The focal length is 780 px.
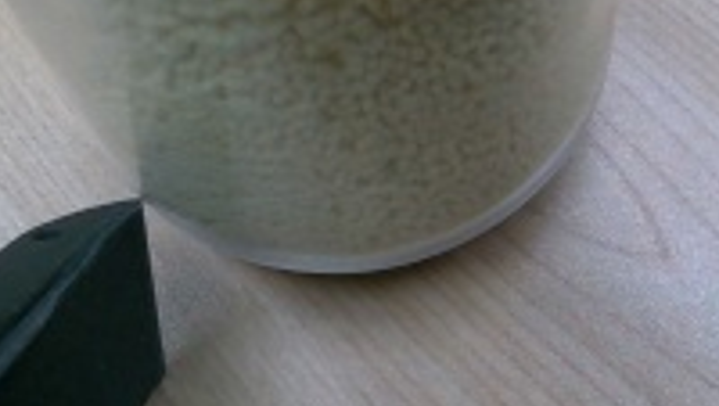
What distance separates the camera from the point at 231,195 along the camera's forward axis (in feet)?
0.300

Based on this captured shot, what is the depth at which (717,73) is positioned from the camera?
13.9 cm

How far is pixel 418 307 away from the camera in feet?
0.424

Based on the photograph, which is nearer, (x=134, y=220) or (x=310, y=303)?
(x=134, y=220)

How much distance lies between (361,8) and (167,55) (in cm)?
2.2

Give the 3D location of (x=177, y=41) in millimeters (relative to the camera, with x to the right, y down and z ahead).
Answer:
(-19, -17, 83)

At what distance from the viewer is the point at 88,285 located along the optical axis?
0.084 metres

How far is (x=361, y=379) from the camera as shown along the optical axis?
0.126 meters

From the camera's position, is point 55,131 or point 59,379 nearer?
point 59,379

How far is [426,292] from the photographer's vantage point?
0.426ft

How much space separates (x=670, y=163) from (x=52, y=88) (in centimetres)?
11.8

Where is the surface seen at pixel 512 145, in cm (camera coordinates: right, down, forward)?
(1.8, -0.7, 8.7)

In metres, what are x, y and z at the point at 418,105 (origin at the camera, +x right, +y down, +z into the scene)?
(0.007, -0.012, 0.093)

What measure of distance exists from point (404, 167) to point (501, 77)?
17mm

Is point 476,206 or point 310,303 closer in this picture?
point 476,206

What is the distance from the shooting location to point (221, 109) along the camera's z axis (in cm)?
9.2

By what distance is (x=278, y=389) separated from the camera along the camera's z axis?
0.417 ft

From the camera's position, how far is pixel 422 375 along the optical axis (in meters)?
0.124

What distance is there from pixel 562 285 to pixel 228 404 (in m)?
0.057

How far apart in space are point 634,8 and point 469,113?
7.1 centimetres

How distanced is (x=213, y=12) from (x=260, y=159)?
0.024 meters
